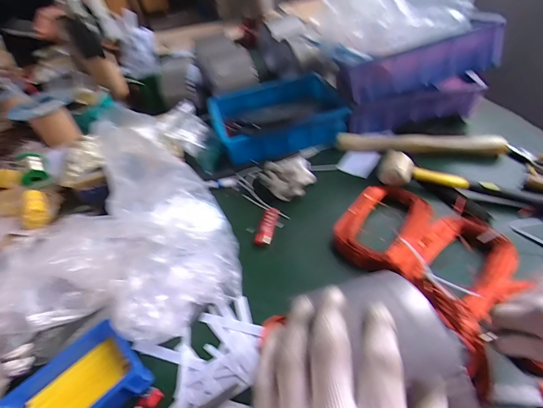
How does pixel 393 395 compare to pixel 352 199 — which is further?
pixel 352 199

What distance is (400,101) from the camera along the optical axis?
0.68 m

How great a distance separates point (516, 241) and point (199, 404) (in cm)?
54.4

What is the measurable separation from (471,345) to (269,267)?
1.121 feet

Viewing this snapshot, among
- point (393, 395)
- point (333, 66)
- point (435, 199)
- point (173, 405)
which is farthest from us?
point (333, 66)

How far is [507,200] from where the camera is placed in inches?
21.56

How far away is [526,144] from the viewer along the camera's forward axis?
0.80 m

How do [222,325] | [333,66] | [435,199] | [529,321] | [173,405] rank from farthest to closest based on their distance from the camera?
[333,66]
[435,199]
[222,325]
[173,405]
[529,321]

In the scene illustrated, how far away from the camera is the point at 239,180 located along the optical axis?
0.67m

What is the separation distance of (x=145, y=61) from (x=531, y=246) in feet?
3.11

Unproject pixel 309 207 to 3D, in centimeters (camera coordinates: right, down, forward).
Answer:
(7.3, 0.8, 59.4)

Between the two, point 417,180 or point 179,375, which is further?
point 417,180

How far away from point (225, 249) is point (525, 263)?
1.646ft

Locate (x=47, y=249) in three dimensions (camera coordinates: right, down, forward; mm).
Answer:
(-339, 68, 466)

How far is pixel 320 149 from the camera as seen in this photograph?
721 millimetres

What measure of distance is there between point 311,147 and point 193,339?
0.47 meters

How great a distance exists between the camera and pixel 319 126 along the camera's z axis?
2.262ft

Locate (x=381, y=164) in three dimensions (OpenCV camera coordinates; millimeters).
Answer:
(214, -76, 600)

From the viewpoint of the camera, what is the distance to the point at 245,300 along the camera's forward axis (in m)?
0.47

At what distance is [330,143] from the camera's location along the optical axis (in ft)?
2.35

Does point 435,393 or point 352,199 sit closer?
point 435,393

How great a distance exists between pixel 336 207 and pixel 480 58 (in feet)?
1.35

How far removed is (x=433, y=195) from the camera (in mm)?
582
